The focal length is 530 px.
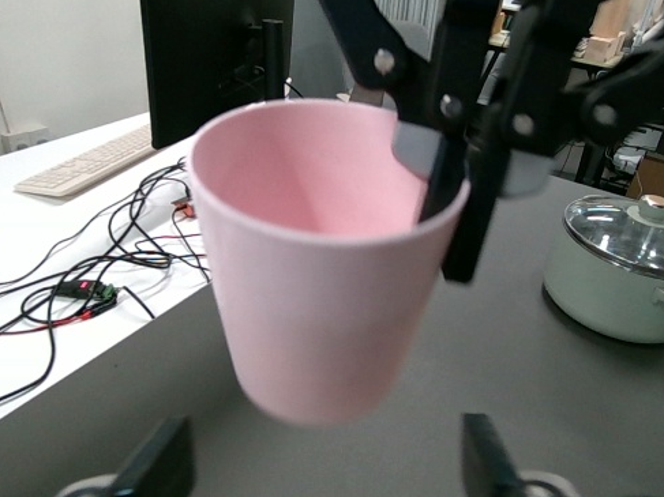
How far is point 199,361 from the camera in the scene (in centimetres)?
70.0

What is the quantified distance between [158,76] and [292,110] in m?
0.753

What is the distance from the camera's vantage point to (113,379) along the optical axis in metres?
0.671

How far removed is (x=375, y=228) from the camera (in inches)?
7.94

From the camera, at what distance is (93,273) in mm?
856

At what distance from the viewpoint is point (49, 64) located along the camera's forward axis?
87.07 inches

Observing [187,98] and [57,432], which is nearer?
[57,432]

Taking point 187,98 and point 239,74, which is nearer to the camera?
point 187,98

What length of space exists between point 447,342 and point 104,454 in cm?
45.3

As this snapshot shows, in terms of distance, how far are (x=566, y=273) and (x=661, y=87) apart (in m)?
0.698

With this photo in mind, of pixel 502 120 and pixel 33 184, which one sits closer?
pixel 502 120

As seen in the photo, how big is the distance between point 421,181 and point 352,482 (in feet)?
1.575

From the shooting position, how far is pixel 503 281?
2.878 feet

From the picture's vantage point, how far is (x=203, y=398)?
2.133 feet

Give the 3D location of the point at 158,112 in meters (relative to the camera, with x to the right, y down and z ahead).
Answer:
(-0.285, -0.225, 0.890)

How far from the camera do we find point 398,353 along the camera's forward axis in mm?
177

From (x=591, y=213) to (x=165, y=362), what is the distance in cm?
65.1

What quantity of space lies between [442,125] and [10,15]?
2.409 metres

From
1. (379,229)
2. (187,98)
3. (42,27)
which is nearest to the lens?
(379,229)

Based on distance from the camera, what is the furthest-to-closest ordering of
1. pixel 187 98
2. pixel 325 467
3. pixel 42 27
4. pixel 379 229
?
pixel 42 27, pixel 187 98, pixel 325 467, pixel 379 229

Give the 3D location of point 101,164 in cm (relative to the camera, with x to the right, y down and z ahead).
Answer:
(-49.1, -18.0, 115.5)

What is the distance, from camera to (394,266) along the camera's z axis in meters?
0.143

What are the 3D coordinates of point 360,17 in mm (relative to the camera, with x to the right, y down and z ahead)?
(8, -63, 143)
